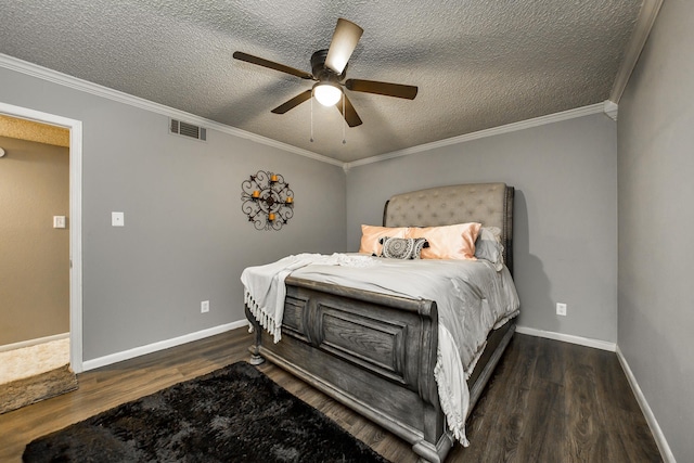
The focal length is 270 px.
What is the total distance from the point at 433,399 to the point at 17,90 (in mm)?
3406

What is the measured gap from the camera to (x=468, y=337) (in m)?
1.52

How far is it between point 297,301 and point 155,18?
1.94 m

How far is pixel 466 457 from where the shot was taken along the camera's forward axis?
1326mm

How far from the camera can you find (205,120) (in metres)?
2.95

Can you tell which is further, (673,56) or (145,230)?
(145,230)

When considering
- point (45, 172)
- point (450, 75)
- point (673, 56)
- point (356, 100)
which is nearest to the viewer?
point (673, 56)

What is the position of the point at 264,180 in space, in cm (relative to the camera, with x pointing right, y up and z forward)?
(-106, 65, 348)

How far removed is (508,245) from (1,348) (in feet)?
17.2

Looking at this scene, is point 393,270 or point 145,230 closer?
point 393,270

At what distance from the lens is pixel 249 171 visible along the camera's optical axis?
11.0 feet

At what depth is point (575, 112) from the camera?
106 inches

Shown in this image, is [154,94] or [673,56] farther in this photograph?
[154,94]

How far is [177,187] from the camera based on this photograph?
2.77 metres

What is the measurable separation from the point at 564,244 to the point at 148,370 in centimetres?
398

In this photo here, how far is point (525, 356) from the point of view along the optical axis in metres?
2.42

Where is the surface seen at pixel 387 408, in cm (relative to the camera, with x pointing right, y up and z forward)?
(22, -96, 148)

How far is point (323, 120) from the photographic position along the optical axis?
298cm

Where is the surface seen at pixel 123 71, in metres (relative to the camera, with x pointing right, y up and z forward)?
(-1.71, 1.23, 2.09)

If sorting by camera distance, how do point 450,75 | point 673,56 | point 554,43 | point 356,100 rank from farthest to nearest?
point 356,100
point 450,75
point 554,43
point 673,56

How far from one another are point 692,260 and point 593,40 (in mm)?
1505

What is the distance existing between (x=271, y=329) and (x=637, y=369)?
253 cm

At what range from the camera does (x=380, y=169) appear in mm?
4238
